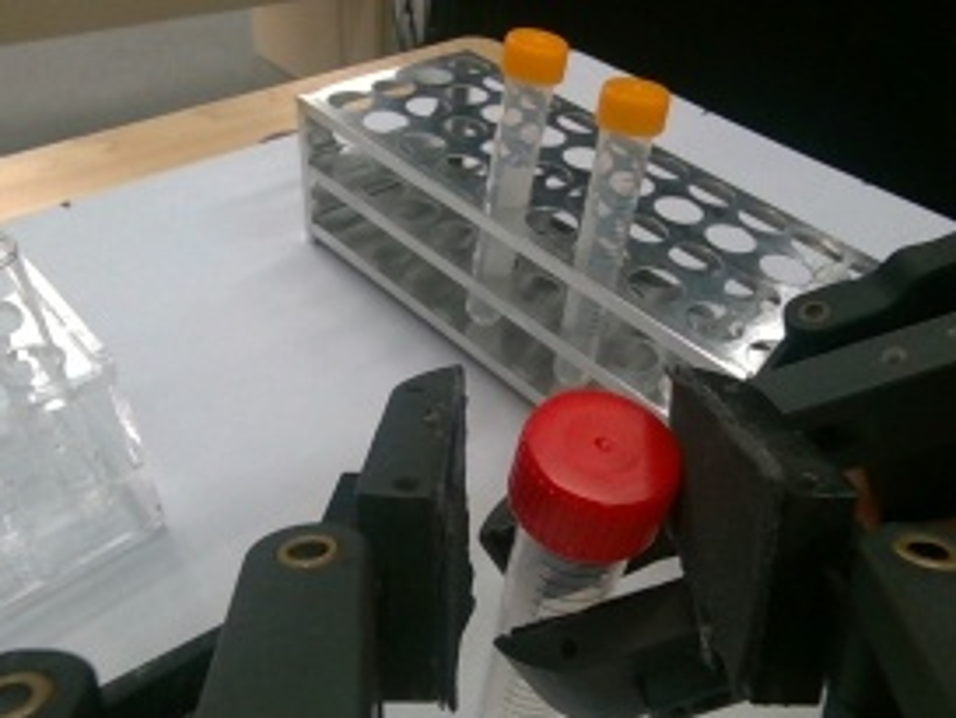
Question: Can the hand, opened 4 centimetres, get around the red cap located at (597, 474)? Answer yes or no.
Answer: yes

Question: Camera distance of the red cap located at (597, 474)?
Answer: Along the camera's viewing axis, the red cap located at (597, 474) is 9.4 centimetres out.

